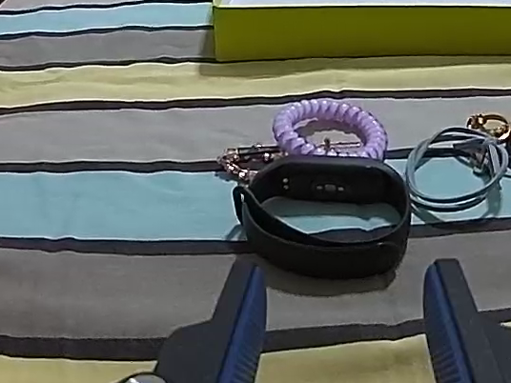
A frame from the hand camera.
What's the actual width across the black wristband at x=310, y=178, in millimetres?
Approx. 64 millimetres.
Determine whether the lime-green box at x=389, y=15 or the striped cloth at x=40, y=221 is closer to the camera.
The striped cloth.
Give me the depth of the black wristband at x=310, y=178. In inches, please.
Approx. 9.1 inches.
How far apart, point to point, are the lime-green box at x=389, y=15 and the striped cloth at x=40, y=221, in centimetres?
Approx. 21.6 centimetres.
